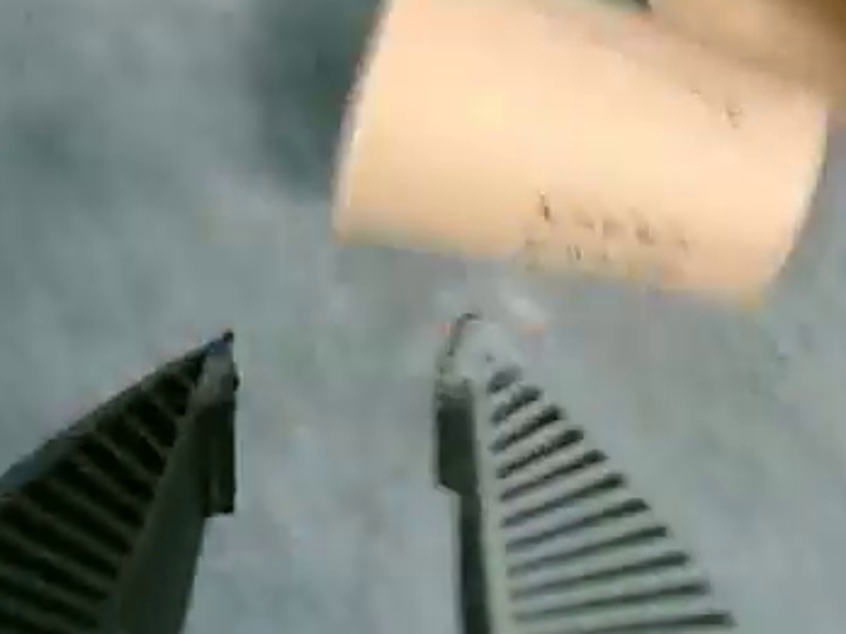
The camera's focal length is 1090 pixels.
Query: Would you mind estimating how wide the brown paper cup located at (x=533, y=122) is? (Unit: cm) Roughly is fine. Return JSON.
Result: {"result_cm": 5}
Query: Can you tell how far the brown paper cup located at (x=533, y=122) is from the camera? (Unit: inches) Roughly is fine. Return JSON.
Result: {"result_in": 8}
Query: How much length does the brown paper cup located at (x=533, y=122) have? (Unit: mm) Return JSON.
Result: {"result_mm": 88}
